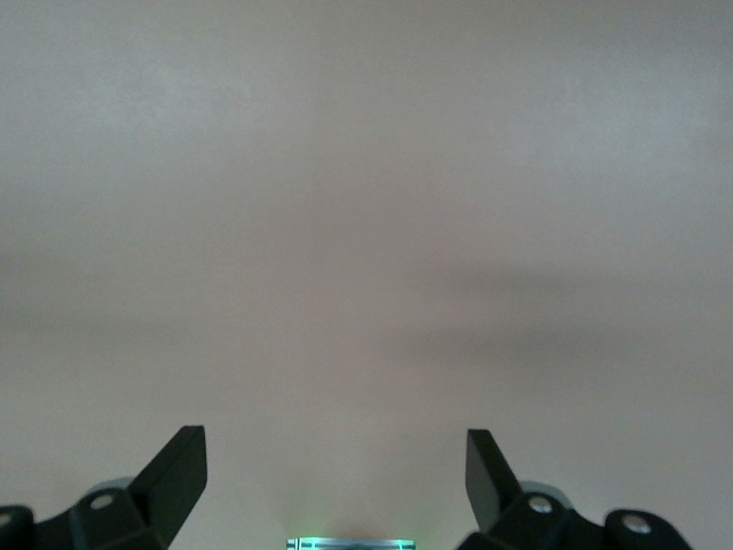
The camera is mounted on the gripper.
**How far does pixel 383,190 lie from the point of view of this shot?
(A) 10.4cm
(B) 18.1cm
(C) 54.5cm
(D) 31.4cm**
C

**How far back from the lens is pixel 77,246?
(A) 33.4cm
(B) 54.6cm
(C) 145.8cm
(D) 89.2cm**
B

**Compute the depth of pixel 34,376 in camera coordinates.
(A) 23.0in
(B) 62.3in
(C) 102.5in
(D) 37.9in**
A

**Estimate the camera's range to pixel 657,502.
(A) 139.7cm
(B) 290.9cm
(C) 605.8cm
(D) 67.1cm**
D

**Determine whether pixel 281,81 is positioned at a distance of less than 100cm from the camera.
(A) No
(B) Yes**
B

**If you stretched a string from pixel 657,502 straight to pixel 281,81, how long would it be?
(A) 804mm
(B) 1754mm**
A

